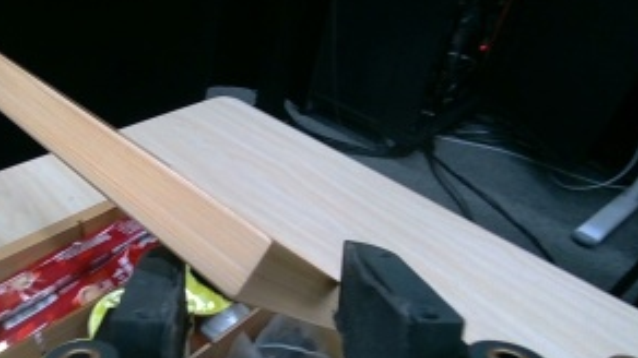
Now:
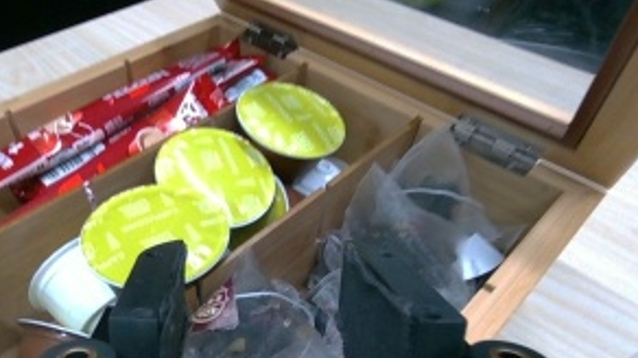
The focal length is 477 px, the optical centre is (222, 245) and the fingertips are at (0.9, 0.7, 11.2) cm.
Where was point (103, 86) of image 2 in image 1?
[60, 242]
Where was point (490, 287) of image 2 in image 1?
out of view
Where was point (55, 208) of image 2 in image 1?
[12, 352]
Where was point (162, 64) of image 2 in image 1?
[108, 223]
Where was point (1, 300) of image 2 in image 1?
out of view
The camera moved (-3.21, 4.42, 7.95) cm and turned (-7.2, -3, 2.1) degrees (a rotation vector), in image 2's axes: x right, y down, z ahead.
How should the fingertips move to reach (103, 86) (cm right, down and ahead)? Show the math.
In image 1: (60, 242)
Lens distortion: small
With the camera's turn undone = (60, 242) rotated by (7.2, 3, -2.1) degrees = (85, 188)
Parallax in y = 188 - 86 = 102 px
Pixels from centre = 188 - 245 = -57 px
Depth = (focal length · move down - pixels from centre · move ahead) / parallax = (477 · 4.42 - (-57) · 7.95) / 102 = (2108.34 - (-453.15)) / 102 = 2561.49 / 102 = 25.1 cm
Right of the camera = (x - centre x) · depth / focal length = (103 - 222) · 25.1 / 477 = -6.3 cm
Down from the camera = (y - centre y) · depth / focal length = (86 - 245) · 25.1 / 477 = -8.4 cm
Offset = (right, down, depth) - fingertips = (-6.3, -8.4, 25.1) - (0.9, 0.7, 11.2) = (-7.2, -9.1, 13.9) cm
Would closing now pinch that exact spot? no
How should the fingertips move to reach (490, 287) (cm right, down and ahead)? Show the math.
In image 1: out of view, so can't triangulate
Depth ≈ 16.0 cm
Right of the camera = (x - centre x) · depth / focal length = (490 - 222) · 16.0 / 477 = 9.0 cm
Down from the camera = (y - centre y) · depth / focal length = (287 - 245) · 16.0 / 477 = 1.4 cm
Offset = (right, down, depth) - fingertips = (9.0, 1.4, 16.0) - (0.9, 0.7, 11.2) = (8.1, 0.7, 4.8) cm
Would closing now pinch that exact spot? no
